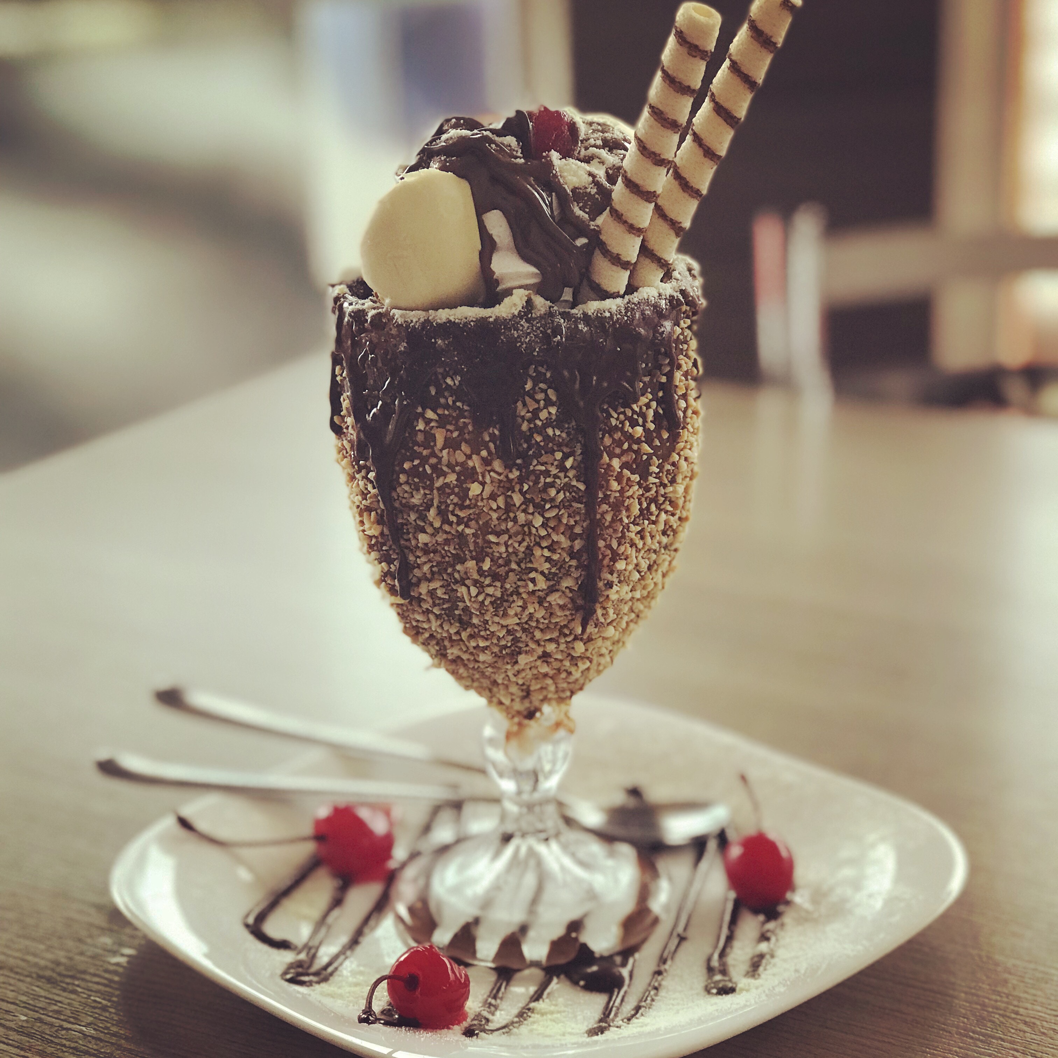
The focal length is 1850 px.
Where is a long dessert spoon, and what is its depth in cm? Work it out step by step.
Position in the image: (582, 811)
Endpoints: (95, 764), (725, 822)
Apparent size = sqrt((725 - 95)^2 + (822 - 764)^2) = 633 px
Real size: about 18.0 cm
Depth = focal length * real size / apparent size = 1850 * 18.0 / 633 = 52.6 cm
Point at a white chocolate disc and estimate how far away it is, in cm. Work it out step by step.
Position in the image: (424, 244)
Endpoints: (421, 308), (429, 169)
Apparent size = sqrt((429 - 421)^2 + (308 - 169)^2) = 139 px
Real size: about 3.2 cm
Depth = focal length * real size / apparent size = 1850 * 3.2 / 139 = 42.6 cm
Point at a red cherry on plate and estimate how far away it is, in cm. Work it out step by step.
Position in the image: (759, 870)
Endpoints: (747, 835), (771, 907)
Apparent size = sqrt((771 - 747)^2 + (907 - 835)^2) = 76 px
Real size: about 2.0 cm
Depth = focal length * real size / apparent size = 1850 * 2.0 / 76 = 48.7 cm
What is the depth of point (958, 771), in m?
0.54
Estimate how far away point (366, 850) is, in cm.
50.3
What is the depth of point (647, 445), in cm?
44.7
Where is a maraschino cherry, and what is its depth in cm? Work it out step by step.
Position in the image: (336, 840)
Endpoints: (177, 821), (393, 844)
Apparent size = sqrt((393 - 177)^2 + (844 - 821)^2) = 217 px
Real size: about 5.9 cm
Depth = focal length * real size / apparent size = 1850 * 5.9 / 217 = 50.3 cm
